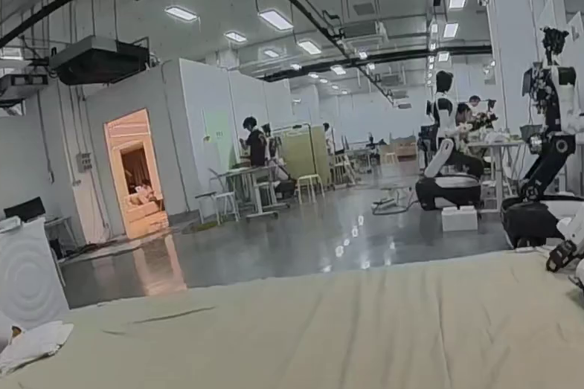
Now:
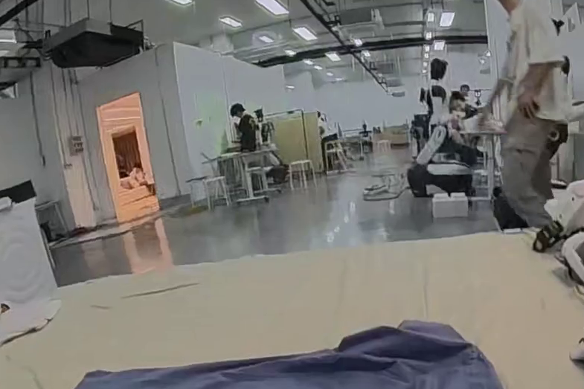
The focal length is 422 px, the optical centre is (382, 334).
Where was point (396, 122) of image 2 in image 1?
[403, 134]
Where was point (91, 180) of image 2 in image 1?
[100, 196]
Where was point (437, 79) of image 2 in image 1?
[442, 92]
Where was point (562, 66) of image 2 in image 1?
[567, 77]
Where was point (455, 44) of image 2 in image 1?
[460, 55]
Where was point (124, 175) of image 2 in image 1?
[133, 191]
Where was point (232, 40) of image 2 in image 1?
[237, 55]
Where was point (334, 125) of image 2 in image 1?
[341, 138]
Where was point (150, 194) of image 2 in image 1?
[159, 210]
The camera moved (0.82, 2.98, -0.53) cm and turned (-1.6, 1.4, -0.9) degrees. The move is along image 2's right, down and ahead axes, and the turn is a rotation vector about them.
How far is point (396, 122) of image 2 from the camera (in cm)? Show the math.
In image 1: (403, 134)
Lens distortion: too large to triangulate
Estimated depth ≈ 657.7 cm
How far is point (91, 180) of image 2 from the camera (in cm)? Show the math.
In image 1: (100, 196)
Lens distortion: too large to triangulate
Estimated depth ≈ 610.9 cm
